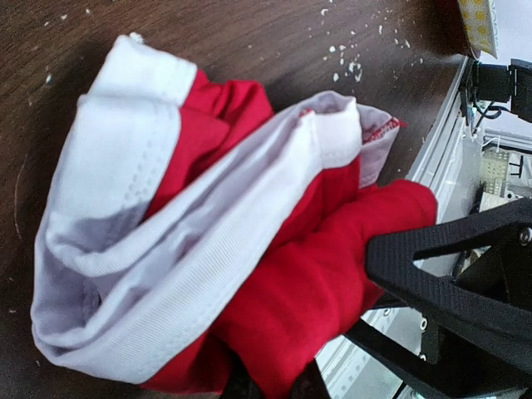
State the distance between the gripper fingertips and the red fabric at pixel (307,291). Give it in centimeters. 3.6
